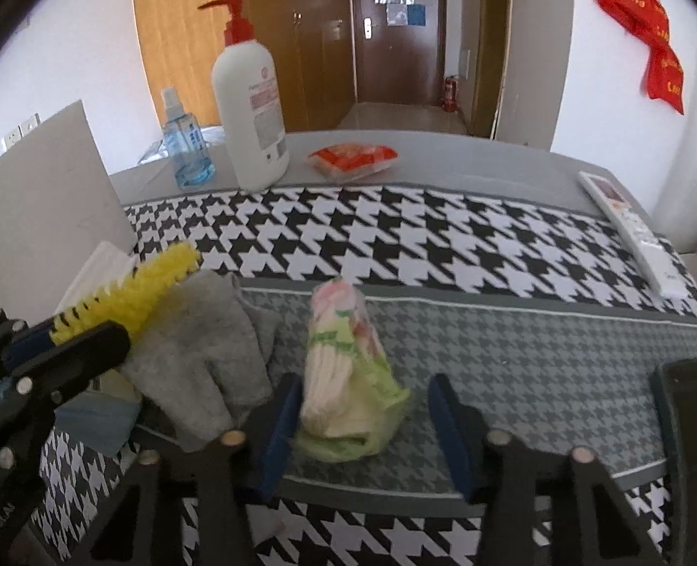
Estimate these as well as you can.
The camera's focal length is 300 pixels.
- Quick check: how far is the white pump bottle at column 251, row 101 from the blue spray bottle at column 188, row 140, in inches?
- Approximately 4.6 in
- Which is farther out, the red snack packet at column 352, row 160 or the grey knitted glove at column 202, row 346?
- The red snack packet
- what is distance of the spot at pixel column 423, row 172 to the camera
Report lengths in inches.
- Approximately 10.9 in
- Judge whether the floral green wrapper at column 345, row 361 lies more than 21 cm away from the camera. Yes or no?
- No
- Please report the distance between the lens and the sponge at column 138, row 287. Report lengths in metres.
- Approximately 0.092 m
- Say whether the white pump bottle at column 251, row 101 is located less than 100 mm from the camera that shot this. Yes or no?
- No
